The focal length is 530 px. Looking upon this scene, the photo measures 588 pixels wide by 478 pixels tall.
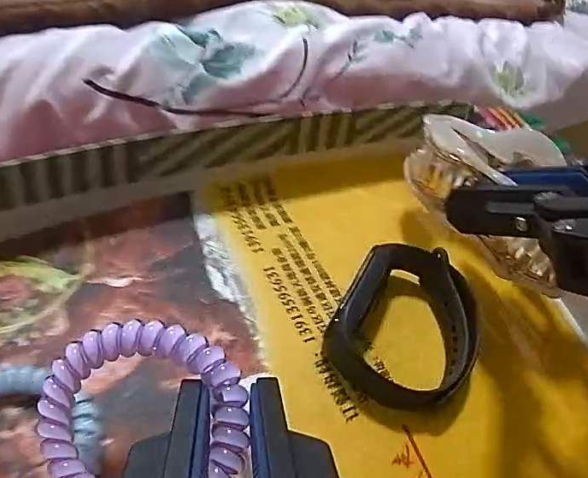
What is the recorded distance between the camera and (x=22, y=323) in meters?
0.161

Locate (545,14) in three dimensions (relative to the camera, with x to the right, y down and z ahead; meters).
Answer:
(0.407, -0.354, 0.713)

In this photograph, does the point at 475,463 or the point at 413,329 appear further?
the point at 413,329

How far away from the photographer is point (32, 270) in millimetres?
176

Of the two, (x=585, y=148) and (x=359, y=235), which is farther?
(x=585, y=148)

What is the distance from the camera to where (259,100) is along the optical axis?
418mm

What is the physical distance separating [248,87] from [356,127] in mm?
198

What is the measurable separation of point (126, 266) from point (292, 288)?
63 millimetres

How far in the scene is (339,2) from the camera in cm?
53.9

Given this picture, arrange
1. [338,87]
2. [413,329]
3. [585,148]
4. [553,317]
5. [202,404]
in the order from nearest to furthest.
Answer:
[202,404] < [413,329] < [553,317] < [338,87] < [585,148]

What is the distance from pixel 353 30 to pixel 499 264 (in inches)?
13.17

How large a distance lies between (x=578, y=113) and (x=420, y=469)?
685mm

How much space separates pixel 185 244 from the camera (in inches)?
7.87

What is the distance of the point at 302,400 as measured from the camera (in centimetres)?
16.8

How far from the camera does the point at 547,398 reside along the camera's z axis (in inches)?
7.54

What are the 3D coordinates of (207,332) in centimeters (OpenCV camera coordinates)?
(-2.9, 3.2, 17.6)

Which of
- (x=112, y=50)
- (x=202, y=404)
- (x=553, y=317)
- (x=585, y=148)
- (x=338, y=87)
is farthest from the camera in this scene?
(x=585, y=148)

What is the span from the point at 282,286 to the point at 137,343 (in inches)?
3.01

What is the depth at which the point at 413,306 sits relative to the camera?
205 millimetres

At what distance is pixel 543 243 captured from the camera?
0.149 m

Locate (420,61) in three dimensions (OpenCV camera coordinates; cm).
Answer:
(12.7, -17.2, 48.6)

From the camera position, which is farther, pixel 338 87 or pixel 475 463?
pixel 338 87

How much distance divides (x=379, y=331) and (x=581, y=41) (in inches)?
28.72
